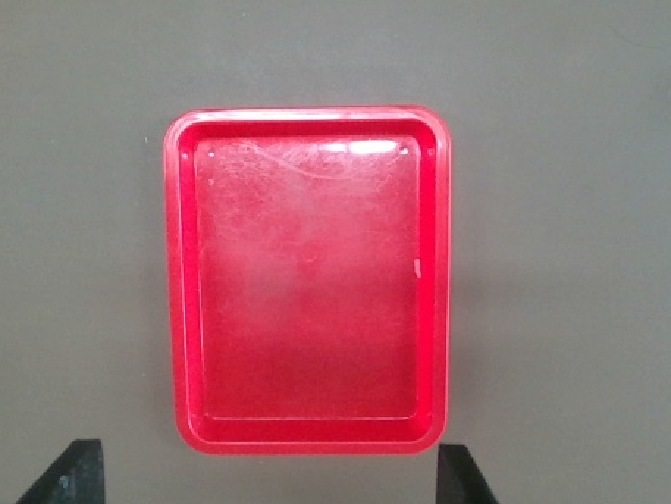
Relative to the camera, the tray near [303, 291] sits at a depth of 565 mm.
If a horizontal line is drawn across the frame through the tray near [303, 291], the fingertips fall below it.
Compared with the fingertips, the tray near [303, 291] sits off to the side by 4 mm right.
